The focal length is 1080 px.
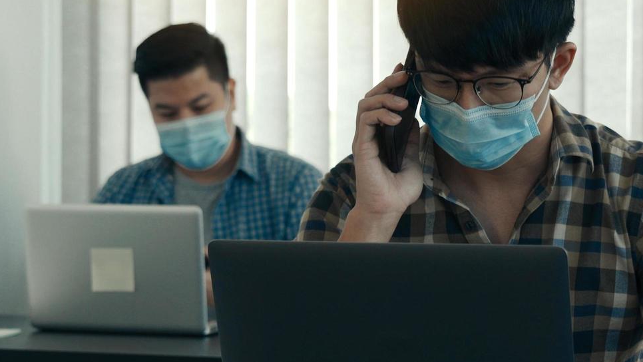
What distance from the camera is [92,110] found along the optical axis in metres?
3.51

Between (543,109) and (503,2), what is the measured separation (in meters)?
0.21

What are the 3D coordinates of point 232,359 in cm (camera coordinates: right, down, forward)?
(-9, 18, 108)

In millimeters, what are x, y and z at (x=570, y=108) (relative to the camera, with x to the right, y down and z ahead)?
(722, -209, 3142)

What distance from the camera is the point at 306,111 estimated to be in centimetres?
333

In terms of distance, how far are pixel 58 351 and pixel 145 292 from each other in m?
0.26

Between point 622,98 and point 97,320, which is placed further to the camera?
point 622,98

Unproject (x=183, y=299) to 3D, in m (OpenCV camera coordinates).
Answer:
(-0.30, 0.25, 2.32)

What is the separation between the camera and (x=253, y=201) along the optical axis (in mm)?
2812

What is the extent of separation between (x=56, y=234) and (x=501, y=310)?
161 centimetres

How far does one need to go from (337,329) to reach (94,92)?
263 centimetres

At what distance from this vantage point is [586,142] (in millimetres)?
1561

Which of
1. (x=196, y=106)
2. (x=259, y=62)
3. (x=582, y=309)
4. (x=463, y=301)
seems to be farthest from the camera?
(x=259, y=62)

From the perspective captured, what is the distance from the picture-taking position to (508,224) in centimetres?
159

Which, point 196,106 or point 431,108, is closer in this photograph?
point 431,108

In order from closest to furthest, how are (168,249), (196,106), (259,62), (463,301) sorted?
(463,301), (168,249), (196,106), (259,62)

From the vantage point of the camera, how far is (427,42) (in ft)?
4.72

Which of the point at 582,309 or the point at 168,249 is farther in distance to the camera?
the point at 168,249

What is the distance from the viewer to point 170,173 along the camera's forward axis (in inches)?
114

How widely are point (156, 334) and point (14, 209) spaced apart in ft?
3.44

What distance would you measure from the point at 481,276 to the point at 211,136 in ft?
6.10

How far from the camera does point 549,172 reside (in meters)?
1.55

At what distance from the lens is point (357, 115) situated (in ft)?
5.22
